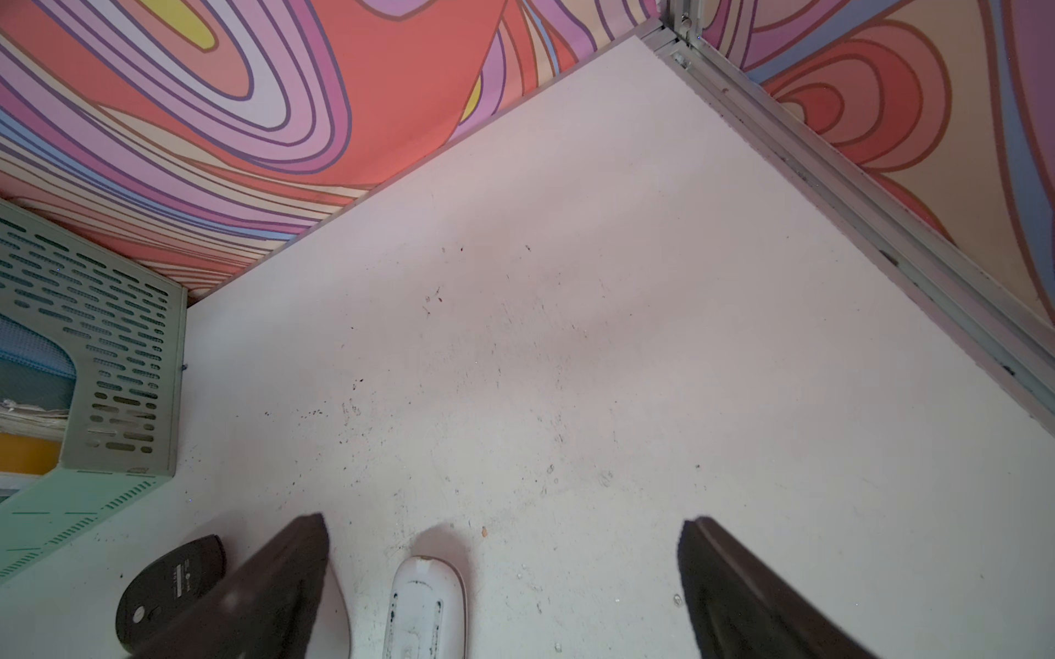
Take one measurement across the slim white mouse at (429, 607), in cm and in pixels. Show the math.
Real size ~ 5.2 cm
Opposite edges: (389, 607), (466, 607)
Apparent size = 466 - 389 = 77 px
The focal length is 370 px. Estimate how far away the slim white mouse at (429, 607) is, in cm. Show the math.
Depth = focal length * real size / apparent size = 370 * 5.2 / 77 = 25.0 cm
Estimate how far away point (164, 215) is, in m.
0.44
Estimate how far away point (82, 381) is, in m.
0.36
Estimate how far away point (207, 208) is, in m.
0.45
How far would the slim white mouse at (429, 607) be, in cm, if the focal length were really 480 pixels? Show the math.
Depth = focal length * real size / apparent size = 480 * 5.2 / 77 = 32.4 cm
